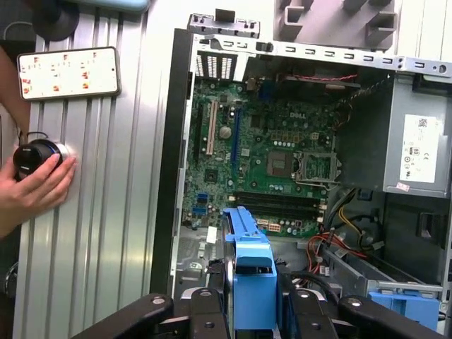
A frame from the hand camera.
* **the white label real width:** 4.3 cm.
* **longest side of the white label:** 7.8 cm.
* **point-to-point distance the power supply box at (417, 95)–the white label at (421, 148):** 6.2 cm.
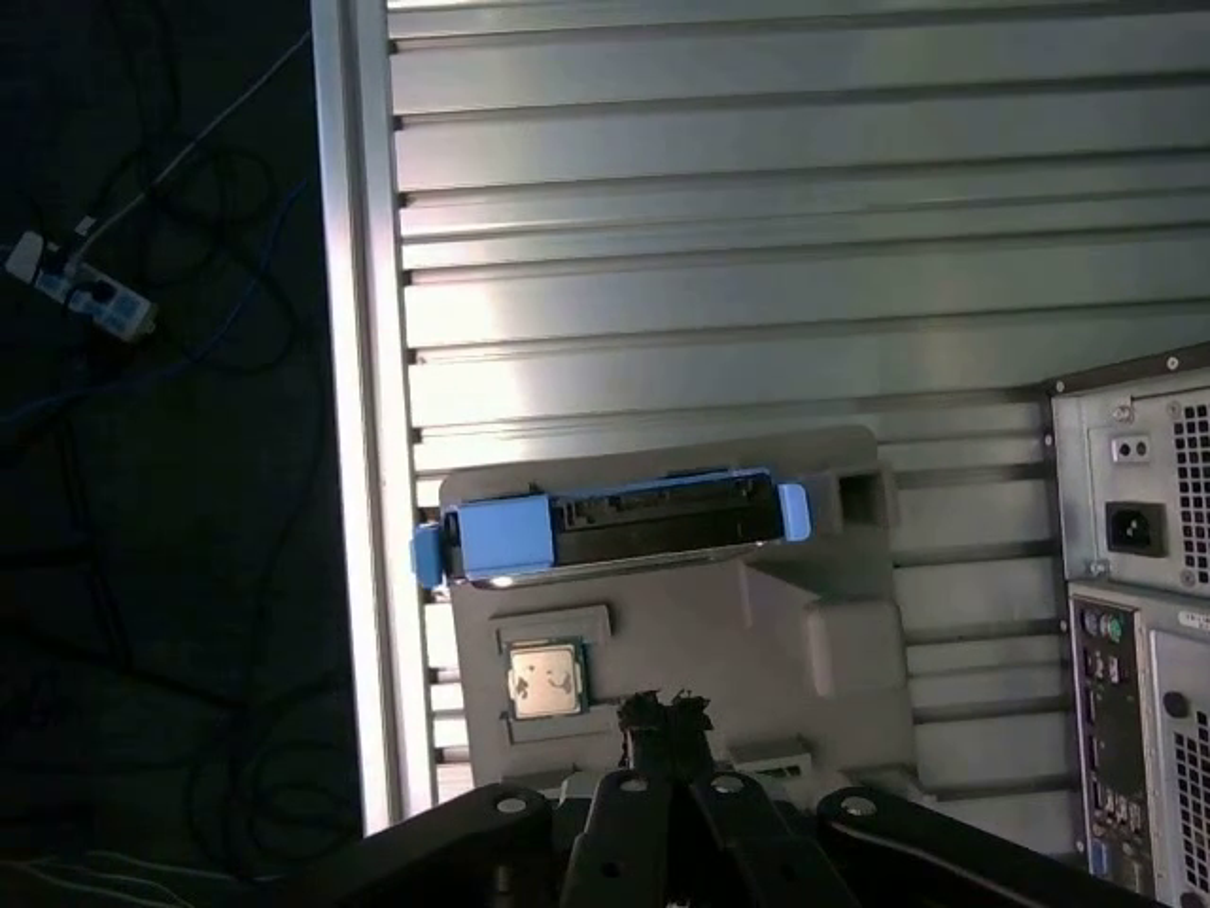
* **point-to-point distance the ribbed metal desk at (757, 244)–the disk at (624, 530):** 21.8 cm.
